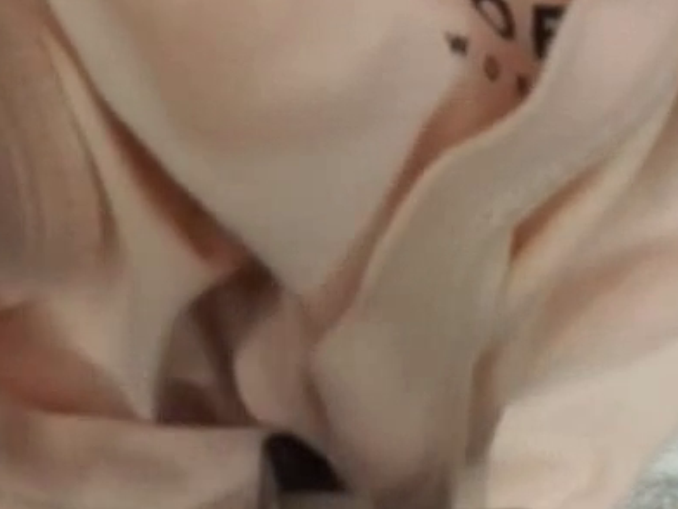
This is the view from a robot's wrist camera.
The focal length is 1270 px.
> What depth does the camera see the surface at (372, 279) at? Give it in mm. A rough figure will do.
It's 149mm away.
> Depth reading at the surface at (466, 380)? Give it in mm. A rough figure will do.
I'd say 155mm.
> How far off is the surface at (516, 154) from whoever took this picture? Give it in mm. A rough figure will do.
The surface at (516, 154) sits about 149mm away.
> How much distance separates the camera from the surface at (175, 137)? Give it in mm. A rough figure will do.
It's about 153mm away.
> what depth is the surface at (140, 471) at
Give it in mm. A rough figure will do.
160mm from the camera.
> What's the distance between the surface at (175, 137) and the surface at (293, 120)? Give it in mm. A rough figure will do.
That's roughly 14mm.
